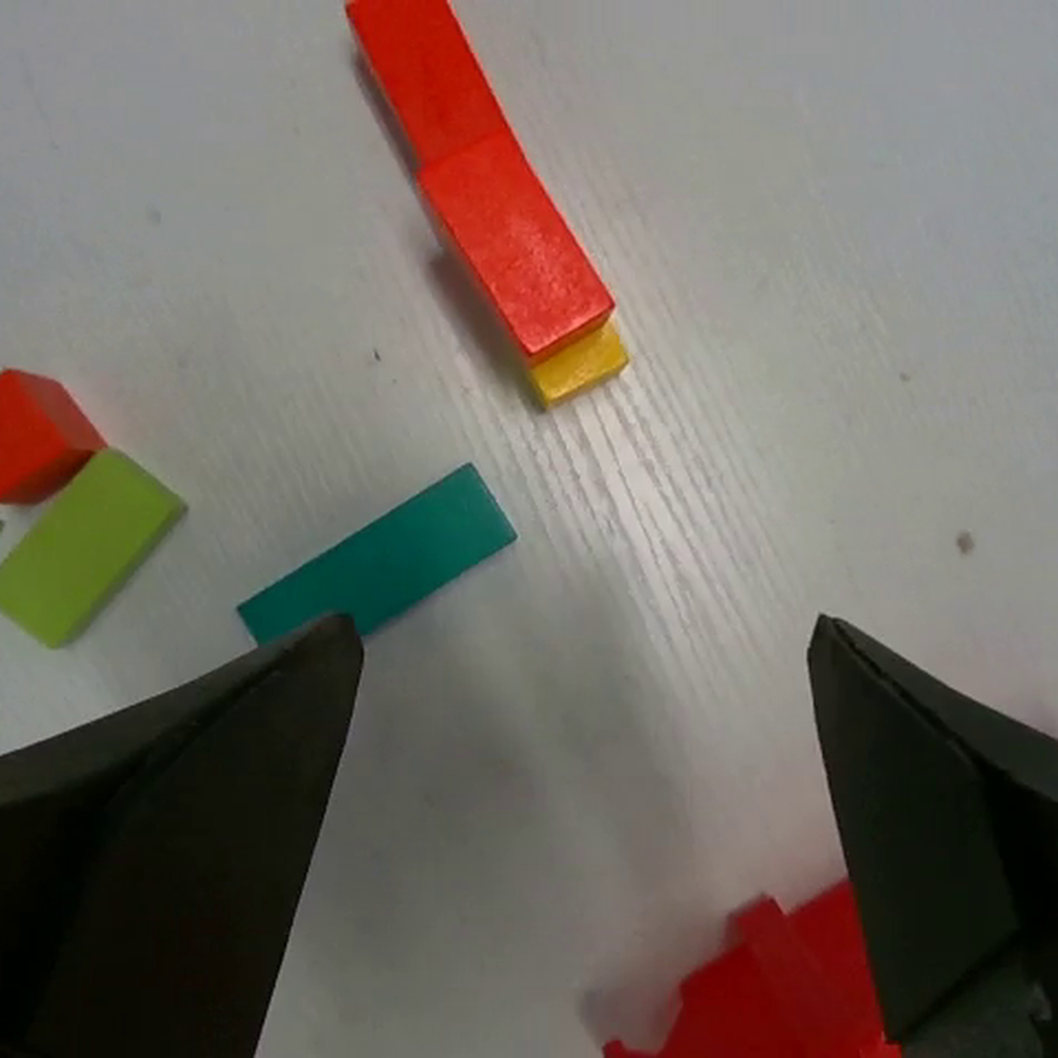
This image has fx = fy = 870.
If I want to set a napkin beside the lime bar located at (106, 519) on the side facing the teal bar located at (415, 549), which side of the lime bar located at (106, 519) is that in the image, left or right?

Right.

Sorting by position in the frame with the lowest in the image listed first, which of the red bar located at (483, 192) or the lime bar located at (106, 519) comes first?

The lime bar.

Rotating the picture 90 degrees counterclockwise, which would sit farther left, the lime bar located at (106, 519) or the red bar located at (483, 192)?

The red bar.

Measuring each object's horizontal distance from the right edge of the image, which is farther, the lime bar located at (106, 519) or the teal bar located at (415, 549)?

The lime bar.

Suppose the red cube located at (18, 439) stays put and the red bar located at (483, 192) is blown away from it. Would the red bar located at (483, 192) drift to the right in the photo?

Yes.

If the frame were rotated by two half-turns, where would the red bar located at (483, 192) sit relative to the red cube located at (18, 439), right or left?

Right.

